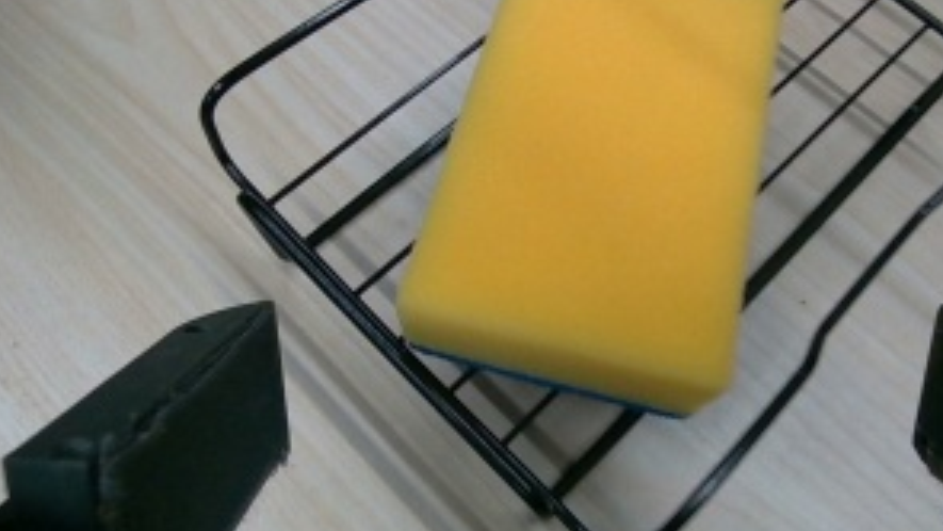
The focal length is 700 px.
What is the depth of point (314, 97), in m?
0.233
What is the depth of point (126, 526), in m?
0.061
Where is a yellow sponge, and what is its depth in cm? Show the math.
Pixel: (573, 286)
Edges: (456, 130), (751, 204)
Size in pixels = sqrt((751 - 456)^2 + (204 - 130)^2) = 304 px
True size: about 6.8 cm
Depth = focal length * true size / size in pixels = 700 * 6.8 / 304 = 15.7 cm
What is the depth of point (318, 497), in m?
0.186
